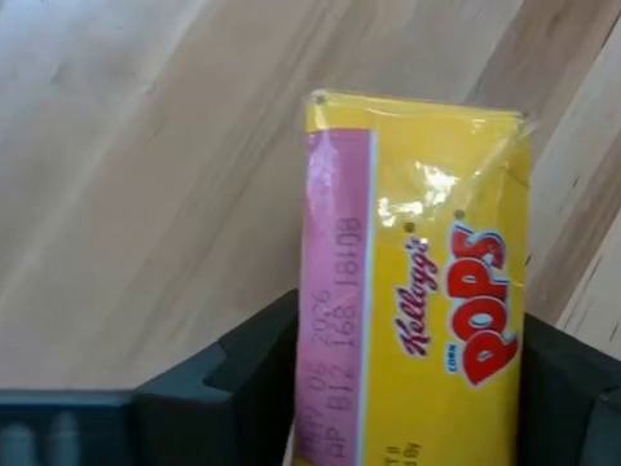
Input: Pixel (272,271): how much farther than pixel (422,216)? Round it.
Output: Approx. 5 inches.
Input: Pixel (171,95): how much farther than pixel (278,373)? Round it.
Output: Approx. 5 inches.
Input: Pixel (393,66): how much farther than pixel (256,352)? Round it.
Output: Approx. 5 inches.
